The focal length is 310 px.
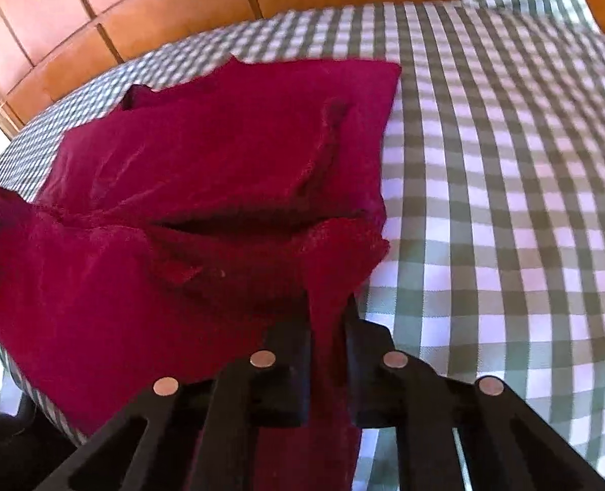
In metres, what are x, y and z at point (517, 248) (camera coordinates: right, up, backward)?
(0.122, -0.004, -0.146)

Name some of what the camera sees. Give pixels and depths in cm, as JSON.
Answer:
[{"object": "garment", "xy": [203, 168], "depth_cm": 21.6}]

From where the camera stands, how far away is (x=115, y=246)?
0.590ft

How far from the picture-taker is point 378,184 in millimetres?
183

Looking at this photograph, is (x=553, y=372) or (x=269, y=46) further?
(x=269, y=46)

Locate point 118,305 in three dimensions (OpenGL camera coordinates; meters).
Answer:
(-0.113, -0.039, -0.165)

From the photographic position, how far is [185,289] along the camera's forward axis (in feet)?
0.551

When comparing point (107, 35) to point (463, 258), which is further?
point (107, 35)

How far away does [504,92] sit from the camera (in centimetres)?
20.7

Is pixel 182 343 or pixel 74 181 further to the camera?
pixel 74 181

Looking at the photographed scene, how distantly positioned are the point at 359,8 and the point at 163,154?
35.1cm

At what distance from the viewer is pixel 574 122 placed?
173 millimetres

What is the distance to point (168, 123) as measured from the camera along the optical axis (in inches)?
10.04

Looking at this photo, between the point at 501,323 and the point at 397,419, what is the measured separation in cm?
10.0

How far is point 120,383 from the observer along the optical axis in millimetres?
145

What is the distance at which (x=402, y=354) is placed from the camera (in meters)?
0.079

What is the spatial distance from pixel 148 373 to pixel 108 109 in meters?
0.441

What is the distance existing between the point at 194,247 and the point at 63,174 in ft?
0.821
